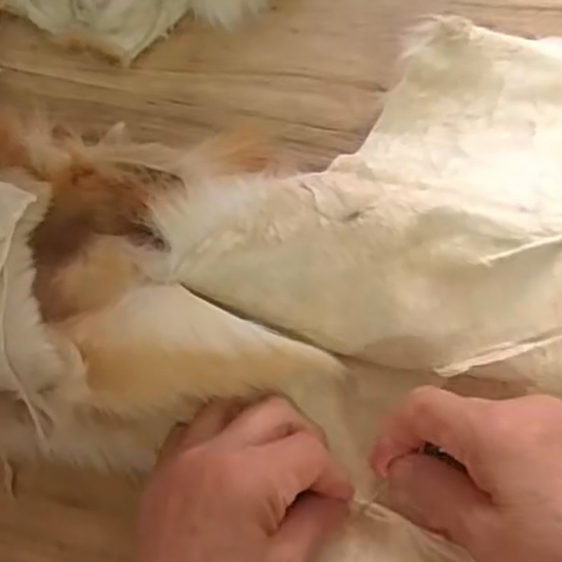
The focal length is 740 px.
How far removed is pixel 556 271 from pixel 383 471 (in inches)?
4.90

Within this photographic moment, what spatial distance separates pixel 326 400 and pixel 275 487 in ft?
0.28

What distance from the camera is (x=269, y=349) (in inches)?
12.72

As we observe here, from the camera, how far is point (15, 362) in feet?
1.02

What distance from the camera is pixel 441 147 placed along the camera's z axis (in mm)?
413

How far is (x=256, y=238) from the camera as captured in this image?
1.074 ft

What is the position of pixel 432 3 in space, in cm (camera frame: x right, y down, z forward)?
(9.3, -17.2, 46.2)

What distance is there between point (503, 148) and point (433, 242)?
9.2 cm

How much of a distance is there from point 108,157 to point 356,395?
0.17 m

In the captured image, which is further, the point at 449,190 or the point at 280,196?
the point at 449,190

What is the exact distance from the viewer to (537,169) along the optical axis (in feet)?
1.31

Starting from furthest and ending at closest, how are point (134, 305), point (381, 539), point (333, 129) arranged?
point (333, 129) > point (381, 539) > point (134, 305)

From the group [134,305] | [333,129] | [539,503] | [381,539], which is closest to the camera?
[539,503]

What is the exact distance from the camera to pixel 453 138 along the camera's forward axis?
418 millimetres

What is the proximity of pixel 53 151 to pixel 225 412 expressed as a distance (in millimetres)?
152

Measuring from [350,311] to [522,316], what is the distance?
0.08m

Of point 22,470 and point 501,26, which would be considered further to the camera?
point 501,26

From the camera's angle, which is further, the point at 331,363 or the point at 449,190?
the point at 449,190

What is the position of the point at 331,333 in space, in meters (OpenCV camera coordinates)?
(0.023, 0.024, 0.344)

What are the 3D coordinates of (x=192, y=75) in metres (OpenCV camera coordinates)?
(-0.053, -0.125, 0.442)

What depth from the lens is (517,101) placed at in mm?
430

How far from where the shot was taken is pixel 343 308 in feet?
1.12

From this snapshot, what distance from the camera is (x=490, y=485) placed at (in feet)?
0.96
